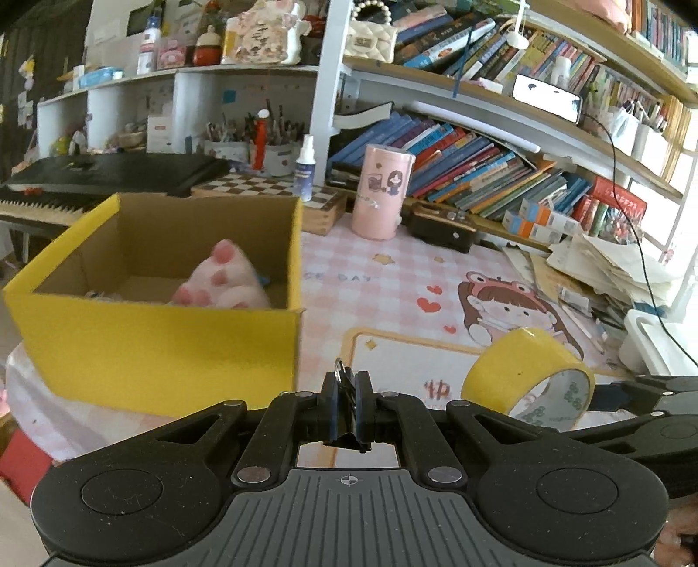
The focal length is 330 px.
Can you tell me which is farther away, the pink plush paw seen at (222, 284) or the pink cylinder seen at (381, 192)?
the pink cylinder
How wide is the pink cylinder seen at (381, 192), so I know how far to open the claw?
~8.0 cm
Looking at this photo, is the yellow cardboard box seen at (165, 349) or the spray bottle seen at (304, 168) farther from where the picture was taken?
the spray bottle
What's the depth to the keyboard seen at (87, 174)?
~58.9 cm
